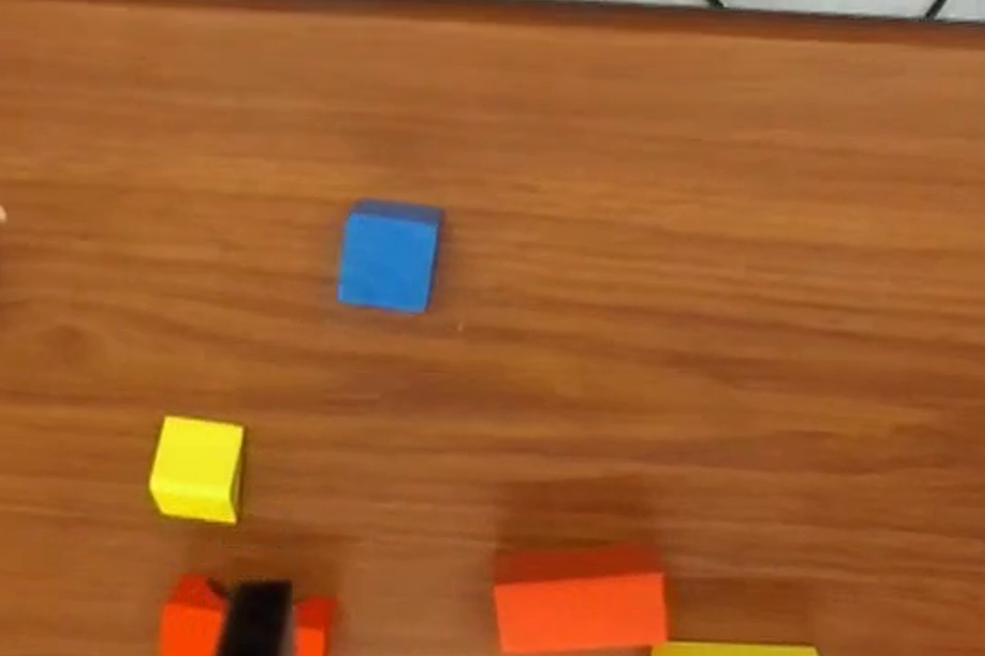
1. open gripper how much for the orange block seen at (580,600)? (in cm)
3.6
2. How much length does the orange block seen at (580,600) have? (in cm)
6.0
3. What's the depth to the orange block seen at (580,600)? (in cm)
47.9
